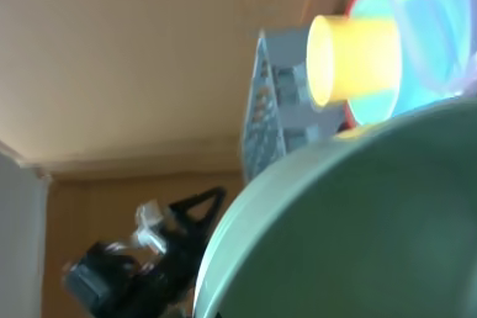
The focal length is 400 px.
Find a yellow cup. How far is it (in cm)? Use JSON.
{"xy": [354, 59], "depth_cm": 32.3}
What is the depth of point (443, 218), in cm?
11.8
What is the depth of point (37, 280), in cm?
121.7
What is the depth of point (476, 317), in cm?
12.5
